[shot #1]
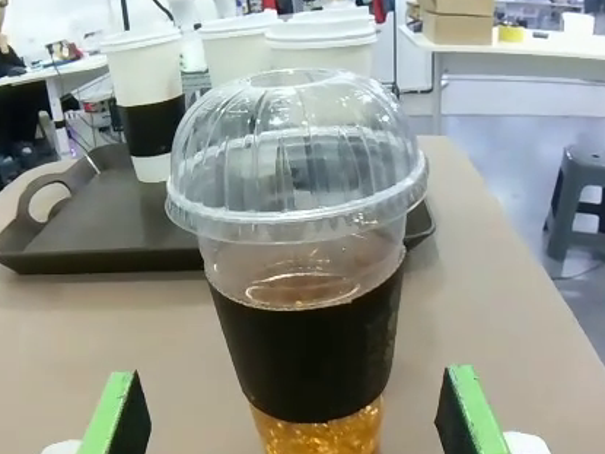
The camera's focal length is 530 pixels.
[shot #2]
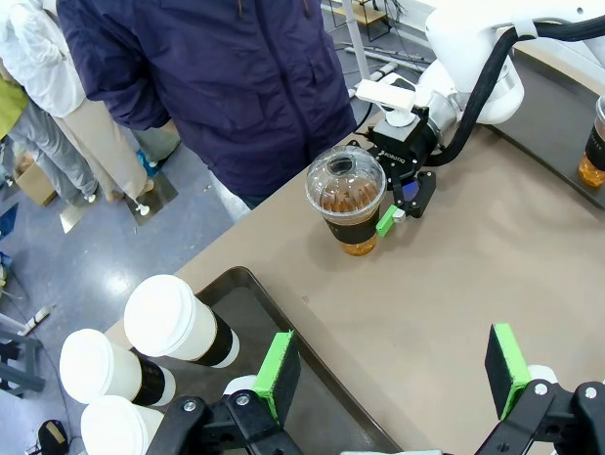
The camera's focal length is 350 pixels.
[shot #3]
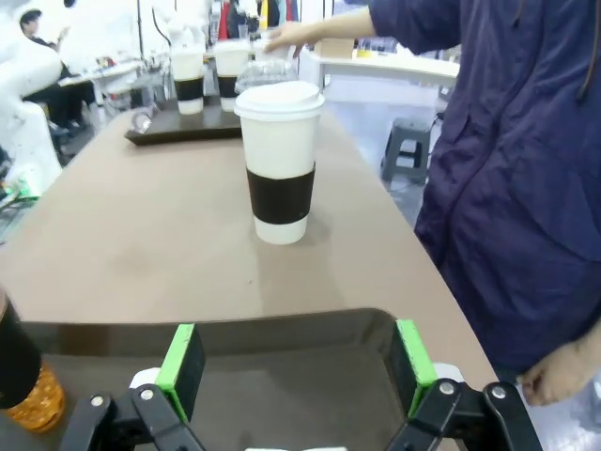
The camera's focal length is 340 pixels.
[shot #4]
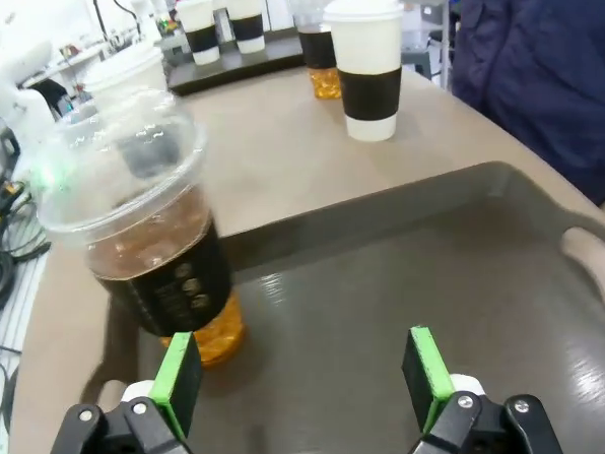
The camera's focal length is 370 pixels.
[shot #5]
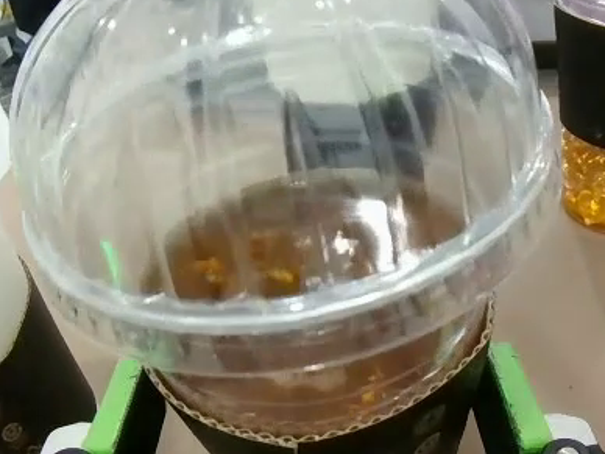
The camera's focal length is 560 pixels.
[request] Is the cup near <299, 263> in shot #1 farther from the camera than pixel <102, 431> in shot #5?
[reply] Yep.
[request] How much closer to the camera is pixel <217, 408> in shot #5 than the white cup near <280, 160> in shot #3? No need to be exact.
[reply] 0.2 metres.
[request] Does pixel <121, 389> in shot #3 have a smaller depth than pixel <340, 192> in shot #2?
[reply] Yep.
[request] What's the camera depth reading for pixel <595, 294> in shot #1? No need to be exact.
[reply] 1.7 metres.
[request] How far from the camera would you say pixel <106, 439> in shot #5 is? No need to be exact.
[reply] 0.1 metres.
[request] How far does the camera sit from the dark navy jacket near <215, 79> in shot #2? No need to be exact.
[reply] 0.5 metres.
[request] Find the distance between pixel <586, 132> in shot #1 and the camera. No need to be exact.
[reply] 3.5 metres.
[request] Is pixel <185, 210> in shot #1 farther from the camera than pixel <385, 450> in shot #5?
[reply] Yep.
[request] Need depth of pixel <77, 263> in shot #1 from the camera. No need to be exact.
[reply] 0.4 metres.
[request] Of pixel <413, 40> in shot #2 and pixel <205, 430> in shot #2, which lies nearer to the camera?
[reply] Pixel <205, 430> in shot #2.
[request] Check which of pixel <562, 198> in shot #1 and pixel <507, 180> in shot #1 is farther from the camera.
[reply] Pixel <507, 180> in shot #1.
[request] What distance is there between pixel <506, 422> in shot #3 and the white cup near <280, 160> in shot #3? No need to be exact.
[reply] 0.3 metres.
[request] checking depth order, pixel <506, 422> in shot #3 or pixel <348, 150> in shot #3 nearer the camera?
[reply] Pixel <506, 422> in shot #3.
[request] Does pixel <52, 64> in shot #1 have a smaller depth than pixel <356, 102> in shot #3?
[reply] Yep.
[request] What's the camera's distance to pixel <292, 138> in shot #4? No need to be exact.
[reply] 0.5 metres.
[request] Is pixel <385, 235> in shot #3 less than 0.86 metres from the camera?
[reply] Yep.
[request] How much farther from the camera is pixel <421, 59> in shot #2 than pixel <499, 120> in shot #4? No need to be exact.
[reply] 1.6 metres.
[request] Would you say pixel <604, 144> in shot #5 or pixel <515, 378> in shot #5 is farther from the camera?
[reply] Pixel <604, 144> in shot #5.
